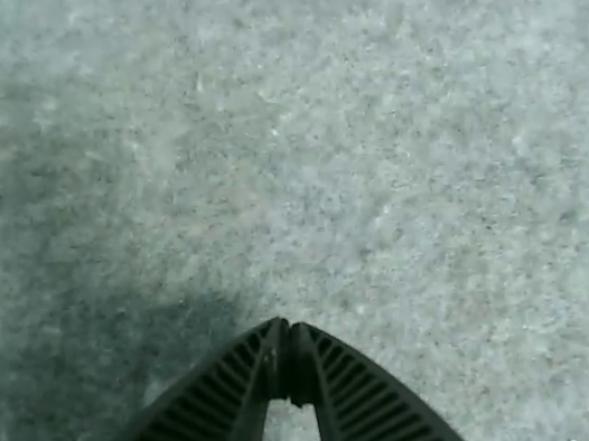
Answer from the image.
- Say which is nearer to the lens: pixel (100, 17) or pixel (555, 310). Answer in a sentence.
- Of pixel (100, 17) and pixel (555, 310), the shallower in depth is pixel (555, 310).
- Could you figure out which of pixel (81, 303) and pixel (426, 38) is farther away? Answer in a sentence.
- Of the two, pixel (81, 303) and pixel (426, 38), the farther is pixel (426, 38).
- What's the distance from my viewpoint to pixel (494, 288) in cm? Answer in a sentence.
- Pixel (494, 288) has a depth from the camera of 15.7 centimetres.
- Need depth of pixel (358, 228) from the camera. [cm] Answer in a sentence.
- In this image, the depth of pixel (358, 228) is roughly 16.5 centimetres.
